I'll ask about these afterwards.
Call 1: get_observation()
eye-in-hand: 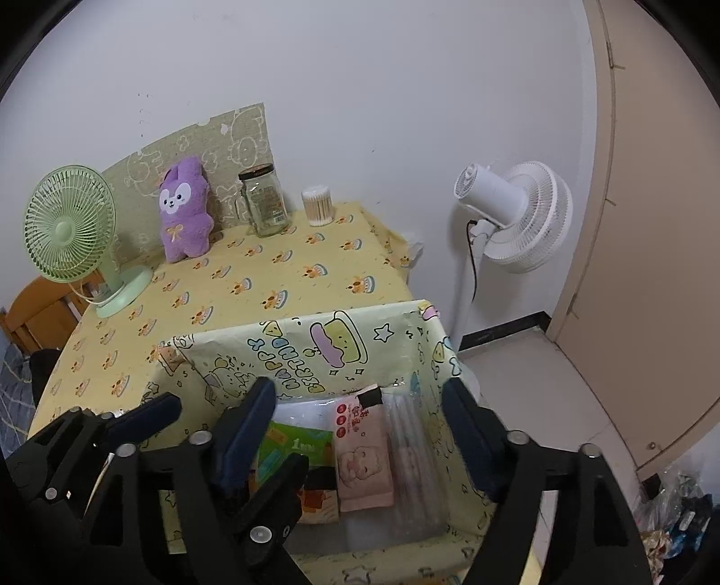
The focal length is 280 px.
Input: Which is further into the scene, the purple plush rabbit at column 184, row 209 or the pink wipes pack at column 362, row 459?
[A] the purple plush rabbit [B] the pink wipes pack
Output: A
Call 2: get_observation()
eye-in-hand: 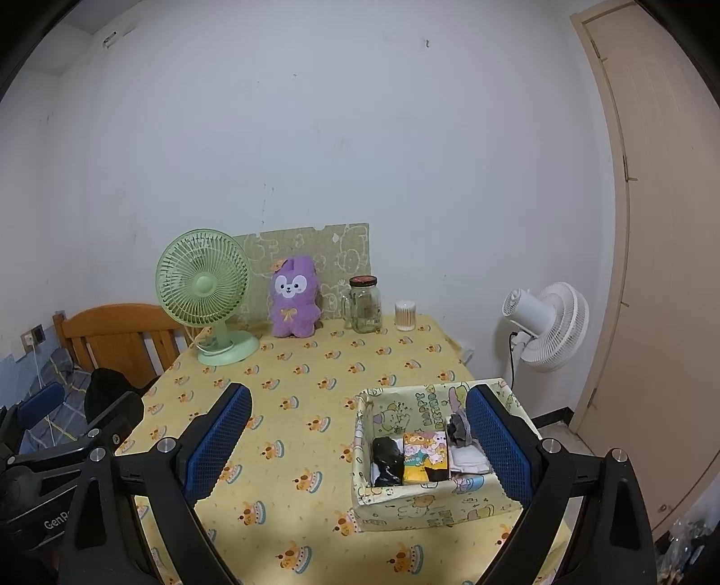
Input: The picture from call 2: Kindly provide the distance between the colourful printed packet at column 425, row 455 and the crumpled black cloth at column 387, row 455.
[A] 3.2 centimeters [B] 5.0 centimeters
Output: B
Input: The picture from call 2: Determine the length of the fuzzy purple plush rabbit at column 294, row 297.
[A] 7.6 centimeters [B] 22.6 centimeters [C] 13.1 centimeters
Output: B
